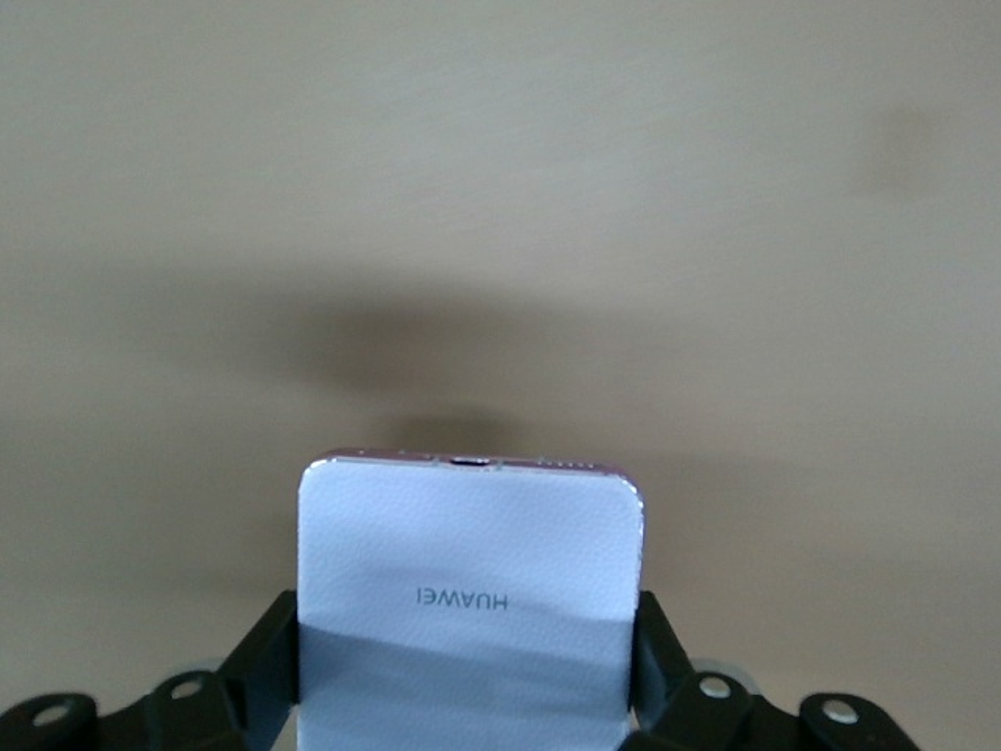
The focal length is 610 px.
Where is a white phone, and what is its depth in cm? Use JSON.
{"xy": [471, 582], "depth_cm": 12.6}
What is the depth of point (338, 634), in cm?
12.9
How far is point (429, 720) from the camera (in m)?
0.130
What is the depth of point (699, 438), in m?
0.224
